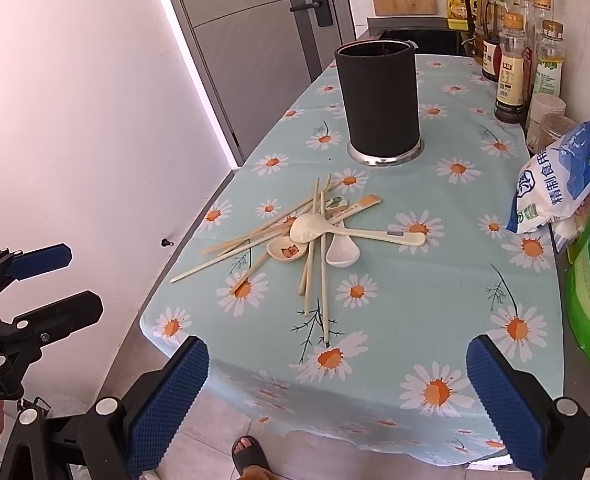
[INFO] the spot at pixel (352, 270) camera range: 0.337 meters
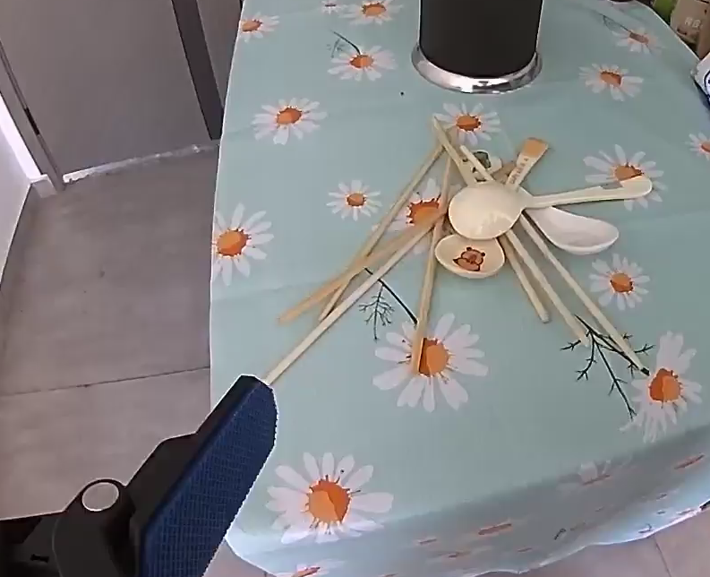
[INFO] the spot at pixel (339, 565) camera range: 0.310 meters
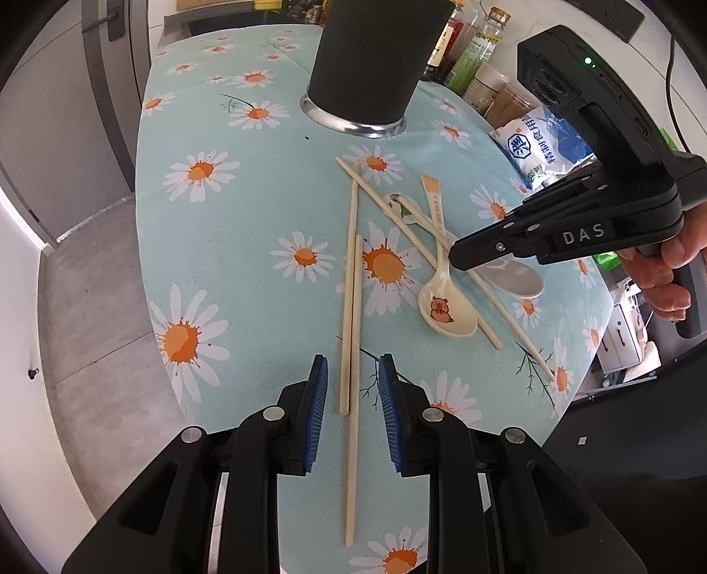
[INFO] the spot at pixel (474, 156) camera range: 0.279 meters
